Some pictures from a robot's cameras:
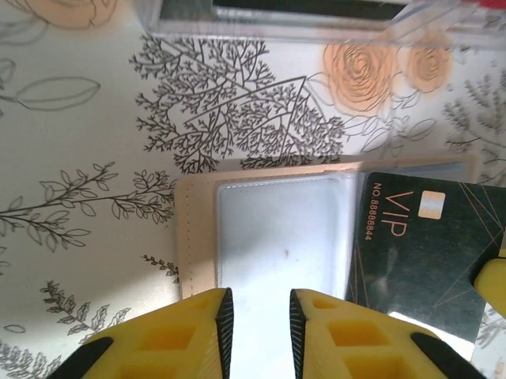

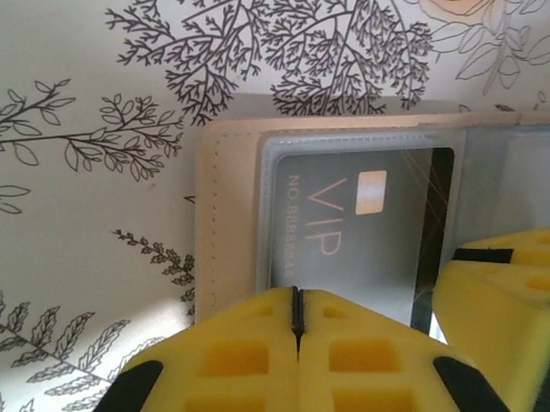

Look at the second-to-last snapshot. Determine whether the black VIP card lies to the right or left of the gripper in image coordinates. Right
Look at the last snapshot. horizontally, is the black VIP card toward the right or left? Right
